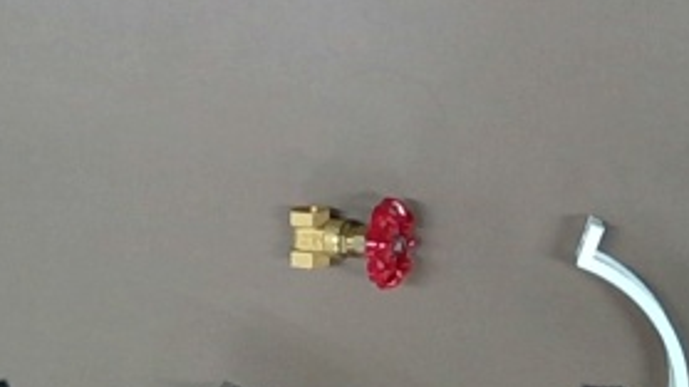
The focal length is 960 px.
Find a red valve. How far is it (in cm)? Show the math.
Location: (392, 231)
Endpoints: (391, 197), (391, 286)
Size in the image = 286 - 197 = 89 px
Actual size ≈ 5.0 cm
Distance from the camera = focal length × actual size / size in the image = 960 × 5.0 / 89 = 53.9 cm
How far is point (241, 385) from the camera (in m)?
0.604
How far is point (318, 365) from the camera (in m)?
0.595
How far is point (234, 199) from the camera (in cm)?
60.0
